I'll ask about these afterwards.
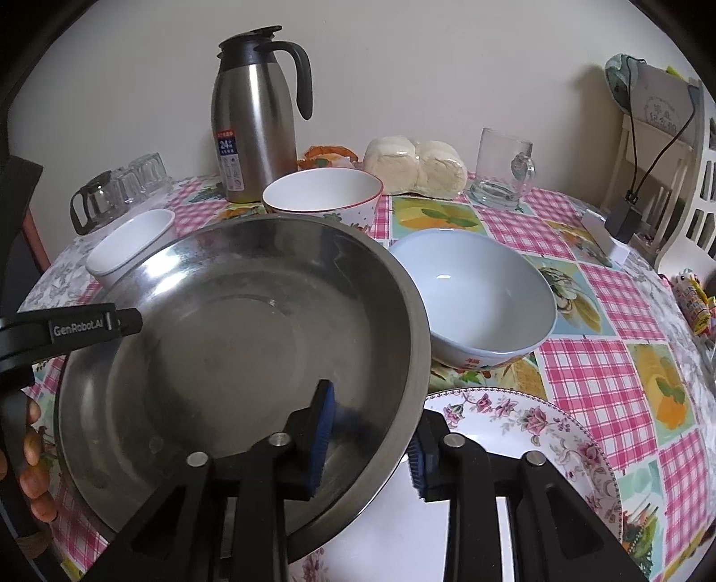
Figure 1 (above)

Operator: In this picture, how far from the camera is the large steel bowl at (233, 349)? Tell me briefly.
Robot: It's roughly 153 millimeters from the lens.
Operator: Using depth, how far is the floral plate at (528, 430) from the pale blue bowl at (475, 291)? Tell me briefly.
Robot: Roughly 109 millimeters in a straight line.
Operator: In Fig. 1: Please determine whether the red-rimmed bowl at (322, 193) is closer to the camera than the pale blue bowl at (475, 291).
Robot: no
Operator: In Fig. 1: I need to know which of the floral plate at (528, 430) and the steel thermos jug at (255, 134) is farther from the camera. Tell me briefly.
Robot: The steel thermos jug is the more distant one.
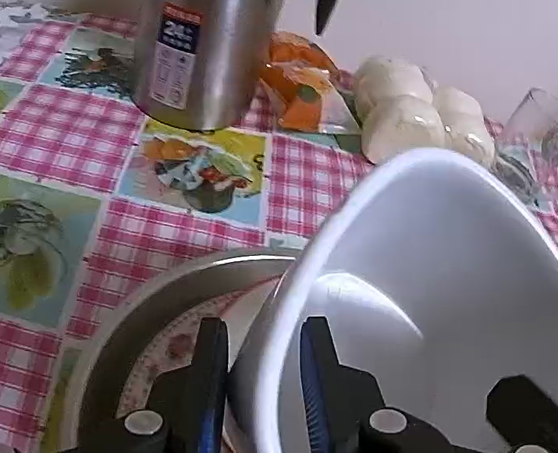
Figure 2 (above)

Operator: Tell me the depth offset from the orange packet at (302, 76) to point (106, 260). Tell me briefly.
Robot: About -148 millimeters.
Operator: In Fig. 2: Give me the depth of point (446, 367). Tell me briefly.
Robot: Around 160 millimeters.
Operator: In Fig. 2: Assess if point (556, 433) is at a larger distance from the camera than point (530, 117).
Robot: no
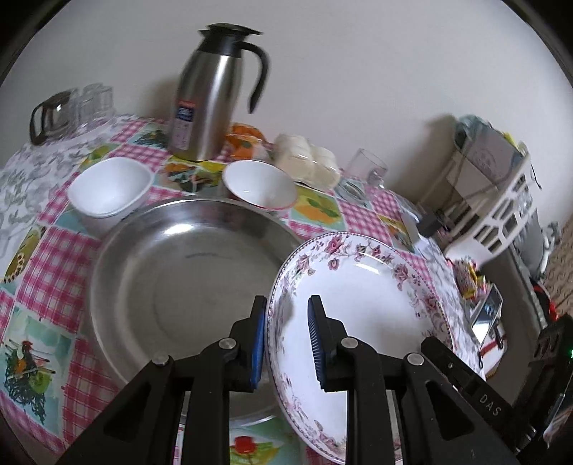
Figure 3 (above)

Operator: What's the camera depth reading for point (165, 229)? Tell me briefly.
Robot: Looks like 210 millimeters.
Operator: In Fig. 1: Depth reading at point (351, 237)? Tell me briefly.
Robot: 167 millimeters or so.
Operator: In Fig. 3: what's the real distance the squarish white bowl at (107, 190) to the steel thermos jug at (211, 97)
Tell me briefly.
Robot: Around 224 millimeters, point to point.
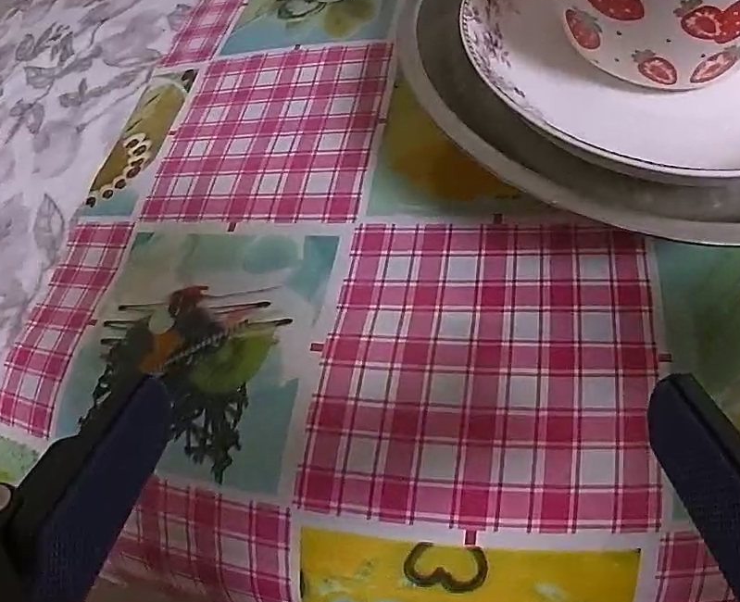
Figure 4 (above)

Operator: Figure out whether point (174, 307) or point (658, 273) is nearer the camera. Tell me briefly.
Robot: Point (658, 273) is closest.
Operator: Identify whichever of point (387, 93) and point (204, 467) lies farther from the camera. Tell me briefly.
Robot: That's point (387, 93).
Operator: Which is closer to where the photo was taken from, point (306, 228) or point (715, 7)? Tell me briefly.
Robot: Pretty sure it's point (715, 7).
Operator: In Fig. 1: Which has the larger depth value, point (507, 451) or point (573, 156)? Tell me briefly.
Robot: It would be point (573, 156).
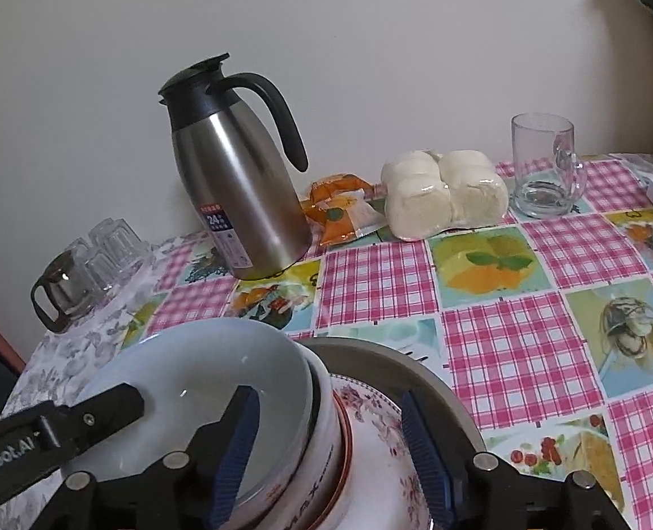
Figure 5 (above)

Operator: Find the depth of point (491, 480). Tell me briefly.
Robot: Maybe 60 millimeters.
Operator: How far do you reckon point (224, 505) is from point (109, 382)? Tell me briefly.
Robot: About 111 millimeters apart.
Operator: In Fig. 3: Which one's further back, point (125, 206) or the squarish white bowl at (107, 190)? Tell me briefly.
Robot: Probably the squarish white bowl at (107, 190).
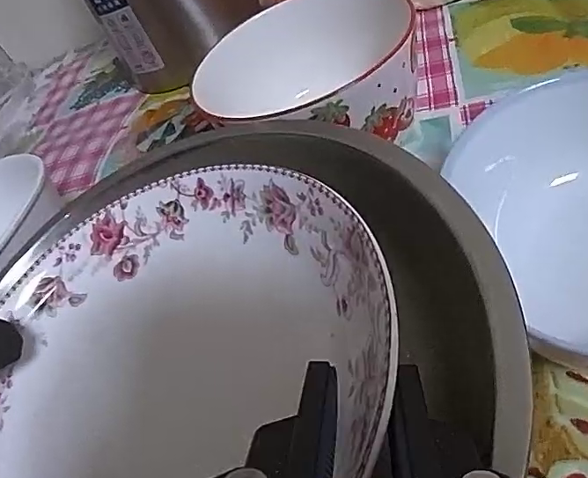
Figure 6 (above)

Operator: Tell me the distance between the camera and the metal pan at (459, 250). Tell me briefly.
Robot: Roughly 133 millimeters.
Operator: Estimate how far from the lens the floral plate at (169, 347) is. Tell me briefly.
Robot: Close to 194 millimeters.
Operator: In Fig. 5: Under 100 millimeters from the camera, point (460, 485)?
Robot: yes
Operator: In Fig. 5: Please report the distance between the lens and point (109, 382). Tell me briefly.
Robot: 139 millimeters or so.
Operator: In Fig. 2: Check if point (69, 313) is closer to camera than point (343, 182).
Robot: yes
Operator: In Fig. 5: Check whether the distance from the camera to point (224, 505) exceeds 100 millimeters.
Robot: no
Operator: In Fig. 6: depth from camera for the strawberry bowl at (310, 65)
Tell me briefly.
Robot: Its depth is about 291 millimeters.
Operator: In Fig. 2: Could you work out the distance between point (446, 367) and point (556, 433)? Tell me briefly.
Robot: Approximately 55 millimeters.
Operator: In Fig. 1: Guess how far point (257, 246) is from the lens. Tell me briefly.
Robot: It's about 194 millimeters away.
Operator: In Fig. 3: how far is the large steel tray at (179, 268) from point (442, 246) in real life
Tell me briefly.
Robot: Somewhere around 724 millimeters.
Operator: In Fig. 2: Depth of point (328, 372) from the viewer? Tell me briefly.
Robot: 87 millimeters from the camera.
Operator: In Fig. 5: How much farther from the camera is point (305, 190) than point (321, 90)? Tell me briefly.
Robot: Point (305, 190) is farther by 79 millimeters.
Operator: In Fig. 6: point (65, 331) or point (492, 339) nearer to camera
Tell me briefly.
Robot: I'd say point (492, 339).
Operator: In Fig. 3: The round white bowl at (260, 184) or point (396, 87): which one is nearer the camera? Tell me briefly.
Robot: I'd say the round white bowl at (260, 184).
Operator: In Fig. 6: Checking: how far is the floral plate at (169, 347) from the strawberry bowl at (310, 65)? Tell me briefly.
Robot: Just about 176 millimeters.
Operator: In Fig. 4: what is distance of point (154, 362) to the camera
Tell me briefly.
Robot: Roughly 229 millimeters from the viewpoint.
